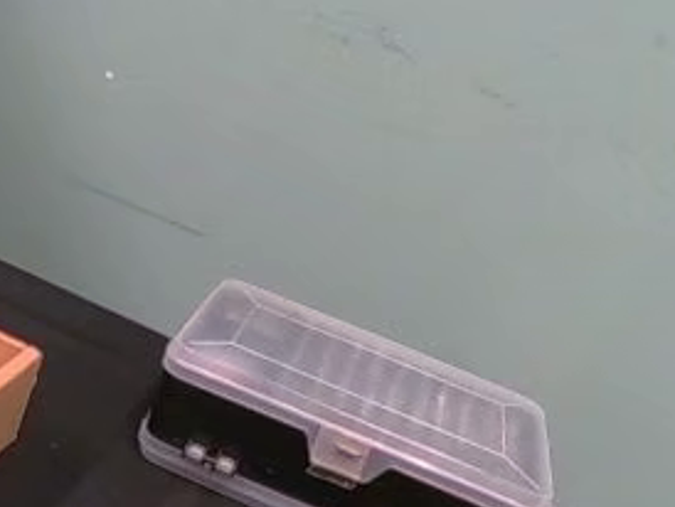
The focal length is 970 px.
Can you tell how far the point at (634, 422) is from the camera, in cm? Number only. 70.6
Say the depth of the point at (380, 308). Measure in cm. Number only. 72.5
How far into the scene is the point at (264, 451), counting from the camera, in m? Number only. 0.360
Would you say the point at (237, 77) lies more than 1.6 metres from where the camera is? No
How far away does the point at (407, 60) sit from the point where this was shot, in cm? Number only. 67.4
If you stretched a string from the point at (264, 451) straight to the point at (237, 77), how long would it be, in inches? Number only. 15.6
